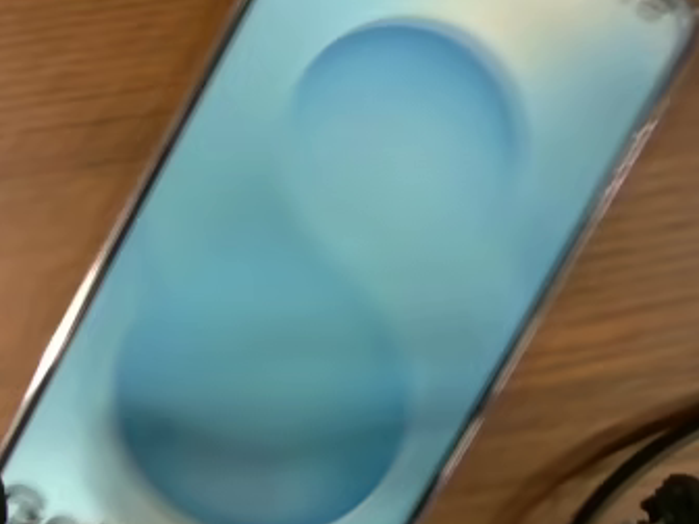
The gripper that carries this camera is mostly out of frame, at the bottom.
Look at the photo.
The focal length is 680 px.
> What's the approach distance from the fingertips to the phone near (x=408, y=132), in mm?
41 mm
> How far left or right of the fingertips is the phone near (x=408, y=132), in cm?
1.3 cm right
